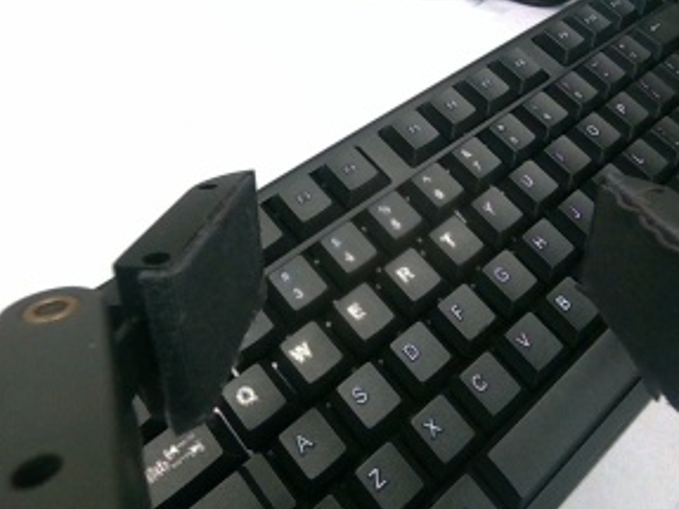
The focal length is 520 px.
**Question:** I need to know if the surface at (540,495) is closer than 6 cm to the camera. (Y/N)
**Answer:** N

**Question:** Give a pixel on any letter keys, and its distance along the optical axis in centimeters.
**Answer:** (455,242), 16 cm

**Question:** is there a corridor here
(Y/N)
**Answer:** N

**Question:** how far away is the surface at (98,62) from the camera in this shot
(in centimeters) Roughly is fine.
**Answer:** 22 cm

